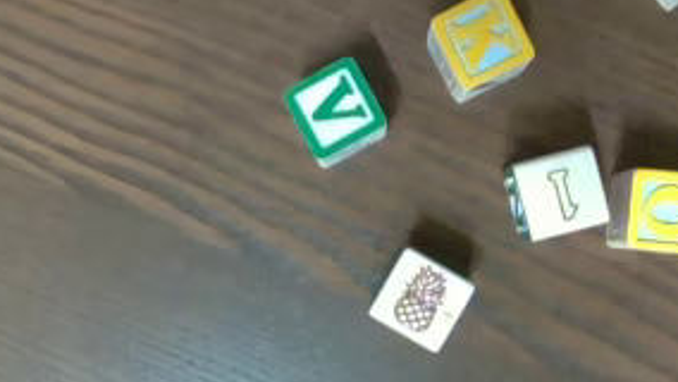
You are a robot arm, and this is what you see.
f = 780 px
width of the pale block at (423, 294), in cm? No need to be exact.
3
Estimate the distance from the camera to the pale block at (423, 294). In cm, please. No need to be exact.
29
